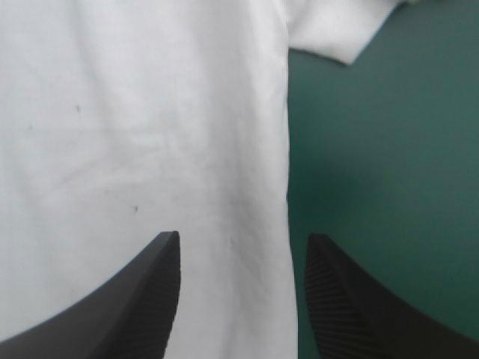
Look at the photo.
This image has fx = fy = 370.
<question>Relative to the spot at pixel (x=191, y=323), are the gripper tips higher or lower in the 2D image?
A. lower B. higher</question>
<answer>B. higher</answer>
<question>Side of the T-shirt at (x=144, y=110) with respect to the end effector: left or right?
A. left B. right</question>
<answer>A. left</answer>
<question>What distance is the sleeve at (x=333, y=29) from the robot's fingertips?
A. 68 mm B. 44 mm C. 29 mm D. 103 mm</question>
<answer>D. 103 mm</answer>
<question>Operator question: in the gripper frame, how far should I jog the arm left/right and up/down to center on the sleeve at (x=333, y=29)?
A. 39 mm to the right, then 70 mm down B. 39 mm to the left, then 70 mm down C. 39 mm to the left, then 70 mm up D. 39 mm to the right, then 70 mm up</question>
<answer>D. 39 mm to the right, then 70 mm up</answer>
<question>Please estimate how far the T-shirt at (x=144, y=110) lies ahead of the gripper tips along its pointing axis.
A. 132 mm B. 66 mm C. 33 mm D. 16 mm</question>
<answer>B. 66 mm</answer>
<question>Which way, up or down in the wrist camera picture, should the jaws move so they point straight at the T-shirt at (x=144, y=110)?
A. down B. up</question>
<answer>B. up</answer>
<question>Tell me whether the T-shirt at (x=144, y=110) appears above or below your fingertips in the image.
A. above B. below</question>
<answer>A. above</answer>
